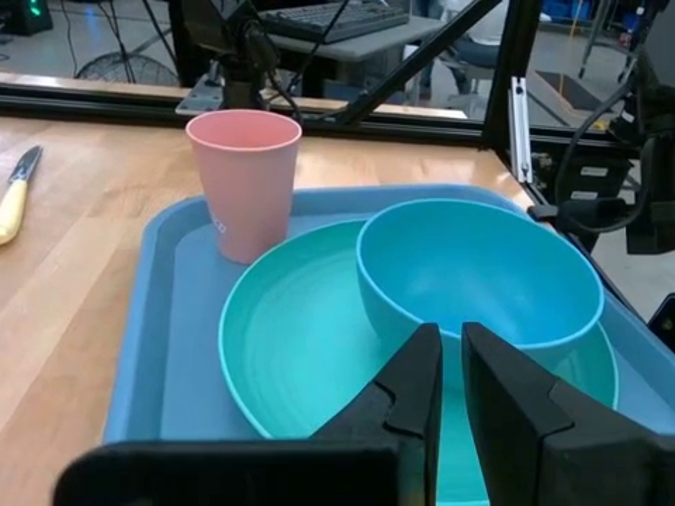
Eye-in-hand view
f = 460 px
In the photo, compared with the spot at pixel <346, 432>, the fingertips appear higher.
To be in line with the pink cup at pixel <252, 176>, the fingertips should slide 12.0 cm to the left.
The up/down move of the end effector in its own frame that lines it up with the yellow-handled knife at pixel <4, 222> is 4.3 cm down.
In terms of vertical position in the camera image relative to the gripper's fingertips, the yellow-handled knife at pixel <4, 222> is further up.
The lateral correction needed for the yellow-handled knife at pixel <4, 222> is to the left.
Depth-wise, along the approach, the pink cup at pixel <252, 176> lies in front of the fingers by 22.9 cm.
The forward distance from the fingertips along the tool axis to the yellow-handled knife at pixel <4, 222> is 25.8 cm.
